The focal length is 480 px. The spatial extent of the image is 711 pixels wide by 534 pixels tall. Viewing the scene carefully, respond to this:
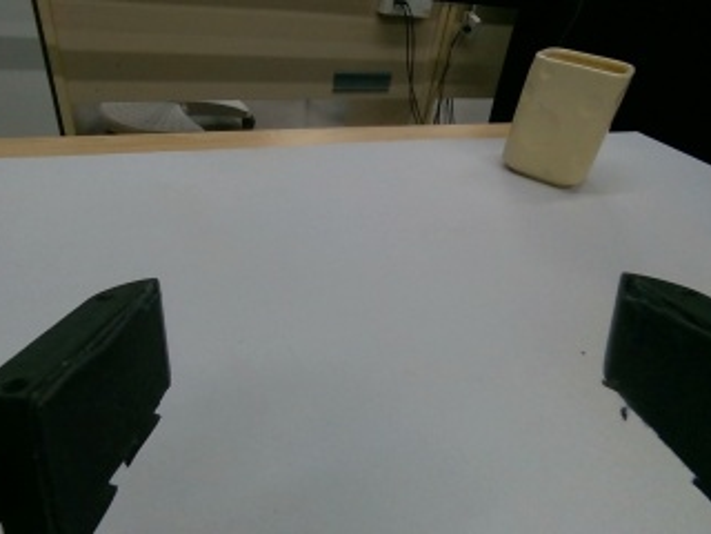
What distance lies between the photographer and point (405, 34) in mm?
1564

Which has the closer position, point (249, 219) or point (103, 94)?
point (249, 219)

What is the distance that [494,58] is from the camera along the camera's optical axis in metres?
1.751

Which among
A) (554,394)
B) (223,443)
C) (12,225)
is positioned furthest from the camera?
(12,225)

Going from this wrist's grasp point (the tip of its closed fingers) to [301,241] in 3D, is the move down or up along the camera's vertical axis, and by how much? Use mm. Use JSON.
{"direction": "up", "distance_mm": 25}

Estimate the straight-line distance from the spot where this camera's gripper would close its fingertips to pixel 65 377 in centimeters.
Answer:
6.8

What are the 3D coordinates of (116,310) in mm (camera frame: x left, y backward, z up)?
(39, -76, -7)

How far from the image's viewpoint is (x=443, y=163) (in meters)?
0.489

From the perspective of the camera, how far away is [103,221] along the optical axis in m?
0.321

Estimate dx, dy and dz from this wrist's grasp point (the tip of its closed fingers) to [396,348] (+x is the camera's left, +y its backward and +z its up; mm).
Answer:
(-17, -150, -37)

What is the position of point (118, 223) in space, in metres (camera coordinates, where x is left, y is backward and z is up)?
(0.161, -0.320, 0.029)

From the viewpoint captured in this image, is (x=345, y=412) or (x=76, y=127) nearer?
(x=345, y=412)

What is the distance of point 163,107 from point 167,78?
1.806 ft

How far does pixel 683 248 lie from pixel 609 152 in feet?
0.732

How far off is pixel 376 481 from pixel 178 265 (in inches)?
6.91

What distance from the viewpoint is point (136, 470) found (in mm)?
186

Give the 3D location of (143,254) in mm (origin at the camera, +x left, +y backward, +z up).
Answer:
(134, -297, 8)

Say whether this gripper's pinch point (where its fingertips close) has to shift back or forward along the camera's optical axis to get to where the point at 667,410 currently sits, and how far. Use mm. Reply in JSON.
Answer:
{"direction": "back", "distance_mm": 33}

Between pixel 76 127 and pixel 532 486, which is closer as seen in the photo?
pixel 532 486

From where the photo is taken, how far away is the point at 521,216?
41.4 centimetres

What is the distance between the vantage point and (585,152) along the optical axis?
0.453 metres

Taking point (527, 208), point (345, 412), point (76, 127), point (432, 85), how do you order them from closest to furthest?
point (345, 412) → point (527, 208) → point (76, 127) → point (432, 85)

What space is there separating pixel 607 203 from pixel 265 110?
1.931 meters

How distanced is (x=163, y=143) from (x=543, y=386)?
40.5cm

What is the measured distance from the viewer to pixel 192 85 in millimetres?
1399

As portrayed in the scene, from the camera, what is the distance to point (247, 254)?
0.314 metres

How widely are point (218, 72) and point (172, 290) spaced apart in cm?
131.0
